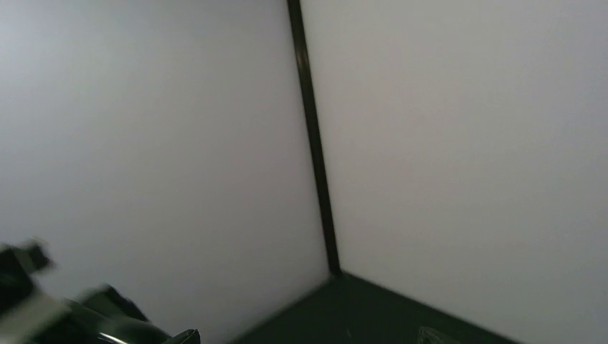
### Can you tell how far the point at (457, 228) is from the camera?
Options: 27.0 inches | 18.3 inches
27.0 inches

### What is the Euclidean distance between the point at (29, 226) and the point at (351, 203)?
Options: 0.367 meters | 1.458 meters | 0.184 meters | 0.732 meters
0.732 meters

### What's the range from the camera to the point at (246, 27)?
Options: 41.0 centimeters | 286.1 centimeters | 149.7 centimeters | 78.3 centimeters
78.3 centimeters

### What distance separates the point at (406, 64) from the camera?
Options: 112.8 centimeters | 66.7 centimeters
66.7 centimeters

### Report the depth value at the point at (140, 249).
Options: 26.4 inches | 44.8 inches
26.4 inches

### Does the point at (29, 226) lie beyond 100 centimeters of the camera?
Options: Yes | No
No

